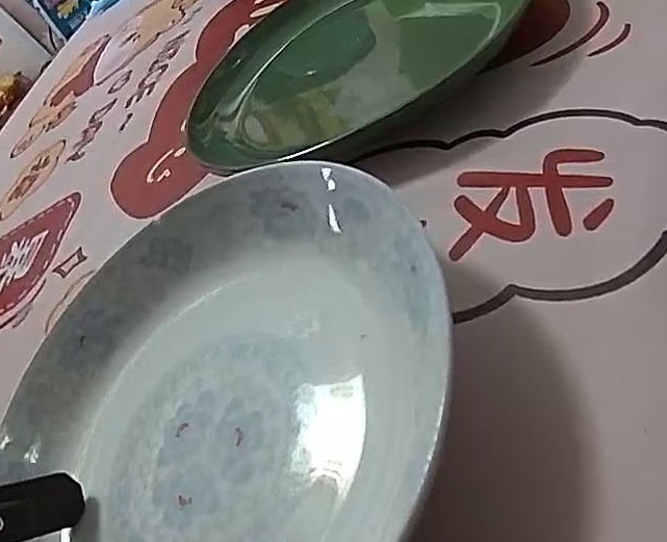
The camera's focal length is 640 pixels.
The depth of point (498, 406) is 14.6cm.
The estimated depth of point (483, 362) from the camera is 15.7cm.
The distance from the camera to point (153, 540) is 16.9cm.
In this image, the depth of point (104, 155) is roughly 41.3cm.
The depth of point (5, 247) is 43.5cm.
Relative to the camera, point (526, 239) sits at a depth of 17.4cm.
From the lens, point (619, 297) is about 14.7cm away.
